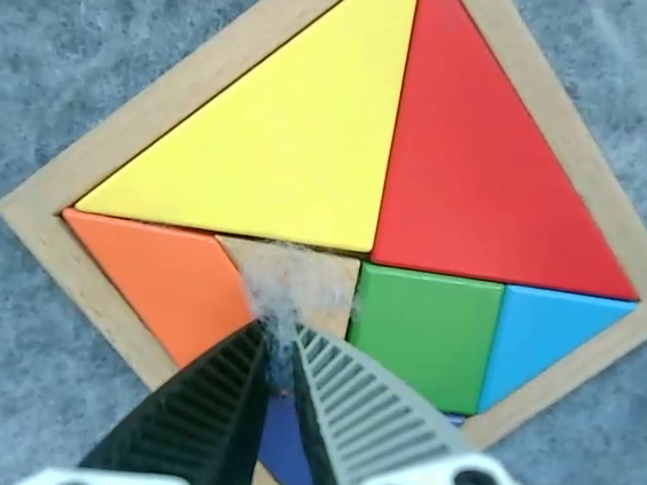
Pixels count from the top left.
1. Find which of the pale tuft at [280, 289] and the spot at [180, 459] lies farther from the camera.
The pale tuft at [280, 289].
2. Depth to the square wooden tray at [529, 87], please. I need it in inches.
5 inches.
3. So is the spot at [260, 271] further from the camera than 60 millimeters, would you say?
Yes.
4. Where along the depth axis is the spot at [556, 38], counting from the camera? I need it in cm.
12 centimeters.
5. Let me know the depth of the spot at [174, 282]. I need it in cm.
12 centimeters.
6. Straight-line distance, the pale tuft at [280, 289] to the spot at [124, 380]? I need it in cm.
5 centimeters.
